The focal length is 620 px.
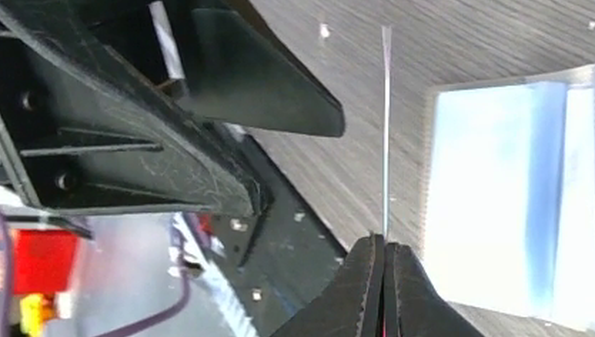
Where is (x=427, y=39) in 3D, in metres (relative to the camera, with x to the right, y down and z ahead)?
(0.069, -0.068, 0.320)

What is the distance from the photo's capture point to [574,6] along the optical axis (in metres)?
0.243

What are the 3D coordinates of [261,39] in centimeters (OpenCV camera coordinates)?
(-1.2, -4.8, 23.8)

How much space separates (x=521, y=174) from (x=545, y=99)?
0.105 ft

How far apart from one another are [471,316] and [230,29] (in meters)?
0.164

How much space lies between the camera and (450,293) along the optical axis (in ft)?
0.882

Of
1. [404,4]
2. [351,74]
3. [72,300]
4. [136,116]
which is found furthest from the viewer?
[72,300]

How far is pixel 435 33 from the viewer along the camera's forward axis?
0.314 m

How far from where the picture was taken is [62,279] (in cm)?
89.0

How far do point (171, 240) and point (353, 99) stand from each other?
284mm

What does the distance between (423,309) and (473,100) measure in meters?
0.188

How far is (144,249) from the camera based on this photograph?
2.151 ft

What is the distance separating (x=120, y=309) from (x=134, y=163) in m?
0.538

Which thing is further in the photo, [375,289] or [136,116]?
[136,116]

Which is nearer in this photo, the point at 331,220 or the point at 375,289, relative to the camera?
the point at 375,289

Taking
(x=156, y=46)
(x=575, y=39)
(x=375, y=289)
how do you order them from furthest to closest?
(x=156, y=46), (x=575, y=39), (x=375, y=289)

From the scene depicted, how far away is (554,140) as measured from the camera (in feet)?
0.763

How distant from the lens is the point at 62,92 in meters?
0.214

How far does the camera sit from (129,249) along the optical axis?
696mm

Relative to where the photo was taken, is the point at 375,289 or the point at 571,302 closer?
the point at 375,289

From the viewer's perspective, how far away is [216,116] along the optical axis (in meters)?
0.270

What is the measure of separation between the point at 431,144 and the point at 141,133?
158 mm

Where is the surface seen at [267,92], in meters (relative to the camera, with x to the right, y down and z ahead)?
(-0.011, -0.030, 0.247)
